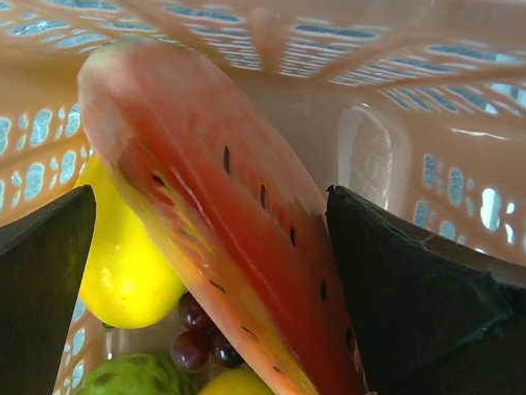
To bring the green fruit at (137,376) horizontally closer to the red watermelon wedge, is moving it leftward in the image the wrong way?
Yes

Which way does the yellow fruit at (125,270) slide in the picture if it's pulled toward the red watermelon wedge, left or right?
Right

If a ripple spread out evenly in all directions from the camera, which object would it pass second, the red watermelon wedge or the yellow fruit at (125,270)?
The yellow fruit

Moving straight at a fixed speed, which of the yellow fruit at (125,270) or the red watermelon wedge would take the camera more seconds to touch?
The yellow fruit

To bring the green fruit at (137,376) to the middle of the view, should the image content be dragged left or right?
Right

